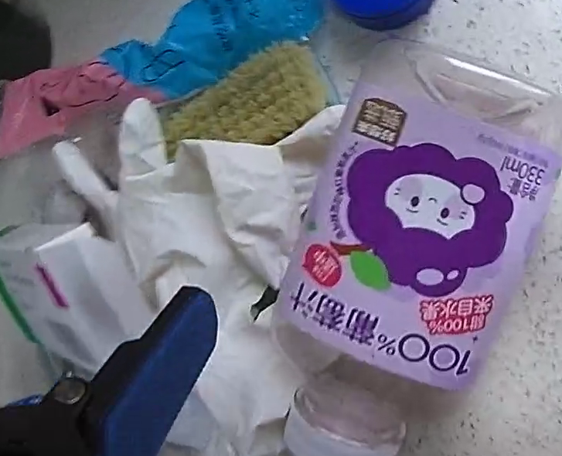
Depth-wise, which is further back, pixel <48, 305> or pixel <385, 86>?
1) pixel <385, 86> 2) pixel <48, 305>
2
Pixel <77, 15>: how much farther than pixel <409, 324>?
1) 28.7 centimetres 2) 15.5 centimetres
2
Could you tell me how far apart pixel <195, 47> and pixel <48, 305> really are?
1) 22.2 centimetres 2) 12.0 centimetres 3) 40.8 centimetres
2
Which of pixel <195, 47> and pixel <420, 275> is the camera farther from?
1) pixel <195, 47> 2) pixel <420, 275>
1
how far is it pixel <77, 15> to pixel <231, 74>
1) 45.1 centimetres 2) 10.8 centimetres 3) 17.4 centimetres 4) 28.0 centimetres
3
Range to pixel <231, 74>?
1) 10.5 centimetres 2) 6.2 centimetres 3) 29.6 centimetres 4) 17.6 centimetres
4
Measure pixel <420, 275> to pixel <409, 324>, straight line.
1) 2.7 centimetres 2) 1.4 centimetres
2
